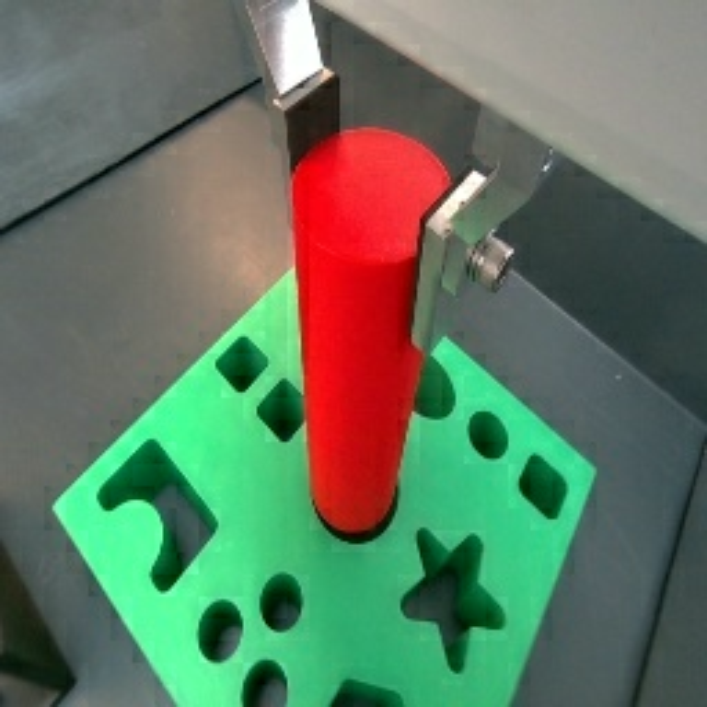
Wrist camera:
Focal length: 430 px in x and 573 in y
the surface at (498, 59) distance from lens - 0.07 meters
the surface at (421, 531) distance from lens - 0.25 meters
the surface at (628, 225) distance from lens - 0.34 meters
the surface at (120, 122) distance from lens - 0.44 meters
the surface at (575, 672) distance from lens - 0.27 meters
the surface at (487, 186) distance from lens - 0.10 meters
